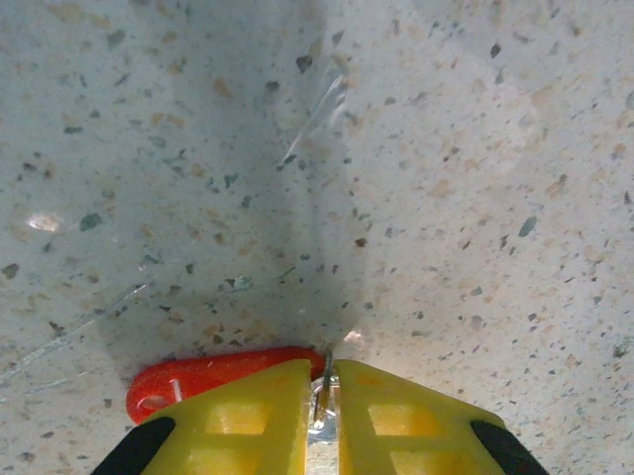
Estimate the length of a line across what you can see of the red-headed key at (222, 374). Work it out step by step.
Physical span ~ 4.6 cm
Edge pixels: (127, 398), (316, 351)
Span in pixels = sqrt((316 - 127)**2 + (398 - 351)**2) = 195 px
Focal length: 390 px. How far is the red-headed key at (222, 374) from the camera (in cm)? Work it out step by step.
Depth = focal length * physical span / span in pixels = 390 * 4.6 / 195 = 9.2 cm
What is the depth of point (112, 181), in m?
0.070
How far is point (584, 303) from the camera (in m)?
0.107
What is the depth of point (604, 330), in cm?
11.3
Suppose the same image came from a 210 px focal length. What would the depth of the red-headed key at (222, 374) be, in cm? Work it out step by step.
Depth = focal length * physical span / span in pixels = 210 * 4.6 / 195 = 5.0 cm
